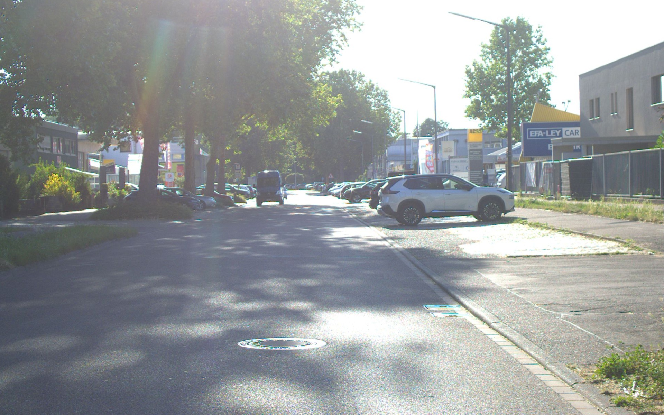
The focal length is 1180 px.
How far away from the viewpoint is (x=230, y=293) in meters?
16.9

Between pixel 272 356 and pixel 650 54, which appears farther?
pixel 650 54

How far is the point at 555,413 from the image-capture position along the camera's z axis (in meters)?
8.12

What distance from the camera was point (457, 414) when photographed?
26.4ft

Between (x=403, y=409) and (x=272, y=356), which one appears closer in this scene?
(x=403, y=409)

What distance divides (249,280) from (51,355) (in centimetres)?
794

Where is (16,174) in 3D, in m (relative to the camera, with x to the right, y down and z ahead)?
(-15.69, -1.43, 59.23)

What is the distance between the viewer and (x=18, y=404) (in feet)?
27.8

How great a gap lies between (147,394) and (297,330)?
4140mm

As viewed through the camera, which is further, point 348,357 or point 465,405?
point 348,357

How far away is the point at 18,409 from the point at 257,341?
3723 mm

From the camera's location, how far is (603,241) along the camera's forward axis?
83.2 ft

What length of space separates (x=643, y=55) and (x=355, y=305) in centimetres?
5244

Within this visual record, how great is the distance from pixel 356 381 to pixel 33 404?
8.25 feet

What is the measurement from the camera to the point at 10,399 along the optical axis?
8.64 m

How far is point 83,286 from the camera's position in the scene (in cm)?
1893

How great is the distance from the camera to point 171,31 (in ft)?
174

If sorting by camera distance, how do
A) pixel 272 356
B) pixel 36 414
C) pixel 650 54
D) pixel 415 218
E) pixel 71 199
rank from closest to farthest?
pixel 36 414
pixel 272 356
pixel 415 218
pixel 650 54
pixel 71 199

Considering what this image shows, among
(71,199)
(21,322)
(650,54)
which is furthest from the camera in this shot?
(71,199)

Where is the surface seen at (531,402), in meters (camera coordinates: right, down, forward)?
(1.46, 1.44, 8.59)

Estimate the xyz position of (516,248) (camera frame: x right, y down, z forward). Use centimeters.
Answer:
(392, 95, 2486)

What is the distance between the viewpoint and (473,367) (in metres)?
10.1

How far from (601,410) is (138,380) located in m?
3.60
